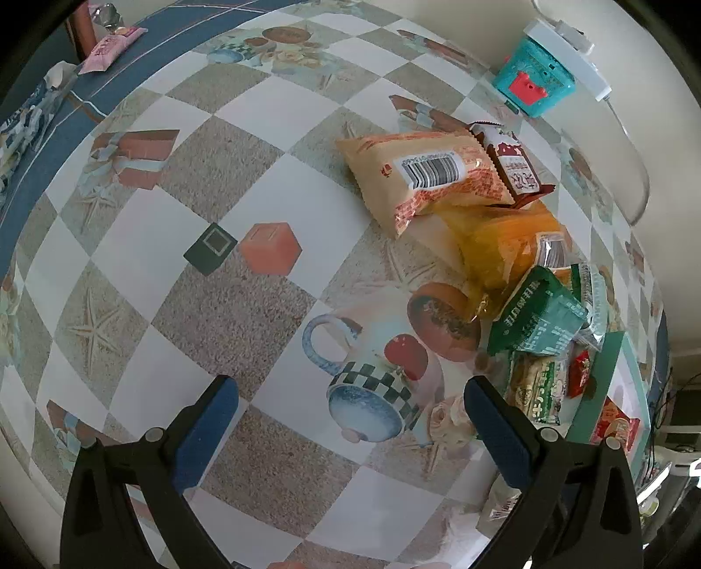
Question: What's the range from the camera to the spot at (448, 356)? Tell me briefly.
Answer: Roughly 14.2cm from the viewpoint.

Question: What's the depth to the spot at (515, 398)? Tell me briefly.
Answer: About 13.1cm from the camera.

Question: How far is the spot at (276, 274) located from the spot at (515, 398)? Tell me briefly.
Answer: Looks like 15.3cm.

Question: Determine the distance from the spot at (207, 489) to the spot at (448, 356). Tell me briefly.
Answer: Estimated: 15.4cm.

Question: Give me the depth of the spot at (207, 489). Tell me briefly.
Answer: About 10.2cm from the camera.

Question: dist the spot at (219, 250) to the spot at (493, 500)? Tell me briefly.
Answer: Looks like 23.2cm.

